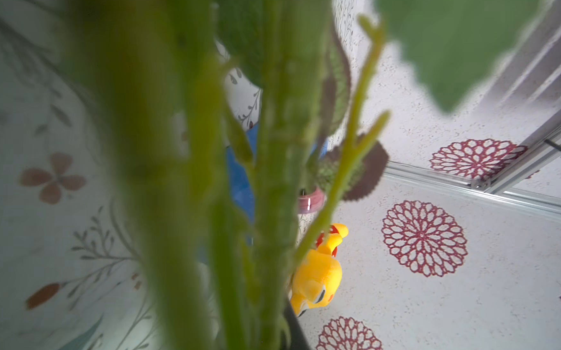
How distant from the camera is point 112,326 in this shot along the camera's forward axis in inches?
3.24

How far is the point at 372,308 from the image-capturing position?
1.947ft

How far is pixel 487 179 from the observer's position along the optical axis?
62.5 cm

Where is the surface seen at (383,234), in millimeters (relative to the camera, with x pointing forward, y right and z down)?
(662, 300, 164)

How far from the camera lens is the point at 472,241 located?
2.017 feet

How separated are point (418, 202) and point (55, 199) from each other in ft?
2.58

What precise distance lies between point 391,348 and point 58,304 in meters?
0.70

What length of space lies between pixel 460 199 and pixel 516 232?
127 mm

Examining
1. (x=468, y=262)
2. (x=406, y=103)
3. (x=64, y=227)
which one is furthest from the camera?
(x=468, y=262)

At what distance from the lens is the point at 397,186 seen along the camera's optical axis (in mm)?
710

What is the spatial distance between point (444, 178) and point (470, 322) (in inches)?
13.39

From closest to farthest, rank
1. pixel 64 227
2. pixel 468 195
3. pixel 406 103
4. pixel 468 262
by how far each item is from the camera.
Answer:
pixel 64 227 < pixel 406 103 < pixel 468 262 < pixel 468 195

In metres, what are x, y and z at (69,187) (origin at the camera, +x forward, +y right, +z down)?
(0.058, -0.062, 0.004)

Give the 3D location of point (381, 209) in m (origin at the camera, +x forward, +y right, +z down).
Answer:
(0.692, 0.309, 0.099)

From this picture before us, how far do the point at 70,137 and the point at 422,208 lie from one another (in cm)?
78.4

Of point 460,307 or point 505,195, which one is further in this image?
point 505,195

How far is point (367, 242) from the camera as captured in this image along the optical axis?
26.00 inches

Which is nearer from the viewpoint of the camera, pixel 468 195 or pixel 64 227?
pixel 64 227

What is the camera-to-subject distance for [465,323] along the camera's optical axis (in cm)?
55.0

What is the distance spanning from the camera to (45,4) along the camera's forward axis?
4.5cm

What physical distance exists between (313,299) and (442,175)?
0.55 meters

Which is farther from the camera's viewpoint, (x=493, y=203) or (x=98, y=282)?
(x=493, y=203)

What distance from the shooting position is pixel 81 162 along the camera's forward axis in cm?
6.0
